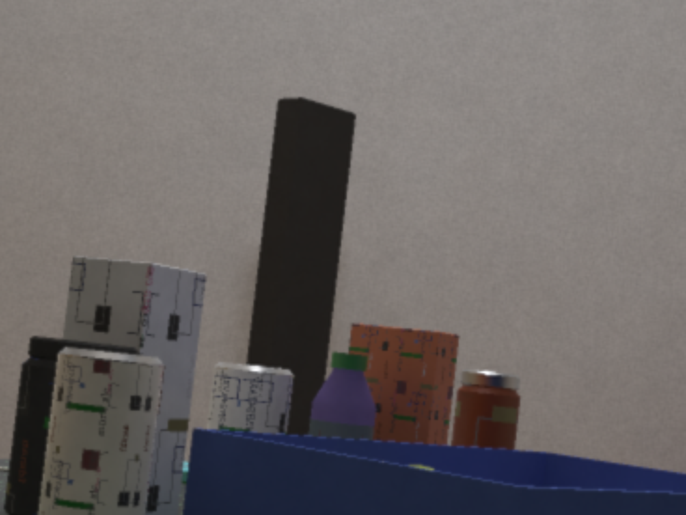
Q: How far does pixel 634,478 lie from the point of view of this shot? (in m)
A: 1.212 m
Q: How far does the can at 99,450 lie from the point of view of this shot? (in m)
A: 0.882 m
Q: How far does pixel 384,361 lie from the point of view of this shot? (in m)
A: 1.238 m
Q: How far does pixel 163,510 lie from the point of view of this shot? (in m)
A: 1.081 m
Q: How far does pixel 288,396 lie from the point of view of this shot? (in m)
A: 1.189 m
